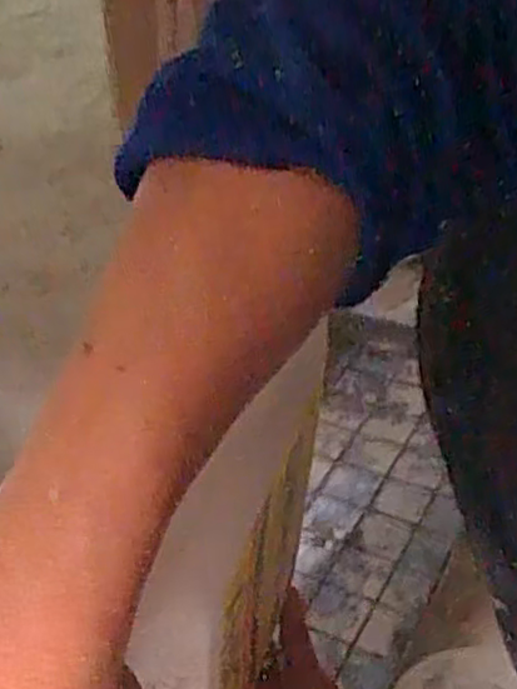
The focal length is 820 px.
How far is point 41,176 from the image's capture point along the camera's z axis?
4.844 ft

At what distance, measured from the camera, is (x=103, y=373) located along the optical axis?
220mm

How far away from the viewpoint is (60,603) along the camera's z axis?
0.635 ft

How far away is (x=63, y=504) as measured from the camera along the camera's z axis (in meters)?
0.20

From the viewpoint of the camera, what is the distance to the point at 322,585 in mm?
732

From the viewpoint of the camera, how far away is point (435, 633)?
67.4 cm

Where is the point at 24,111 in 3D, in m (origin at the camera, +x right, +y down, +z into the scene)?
(-0.468, -0.439, 1.731)

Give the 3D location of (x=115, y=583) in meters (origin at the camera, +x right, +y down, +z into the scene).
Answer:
(-0.036, 0.061, 0.200)

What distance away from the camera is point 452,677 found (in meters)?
0.58

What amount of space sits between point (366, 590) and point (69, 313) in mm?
695

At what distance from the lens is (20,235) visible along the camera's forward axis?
129.1cm

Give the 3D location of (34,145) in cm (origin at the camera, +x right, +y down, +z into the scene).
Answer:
(-41.8, -34.9, 160.5)

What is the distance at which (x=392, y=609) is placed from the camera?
2.297 ft
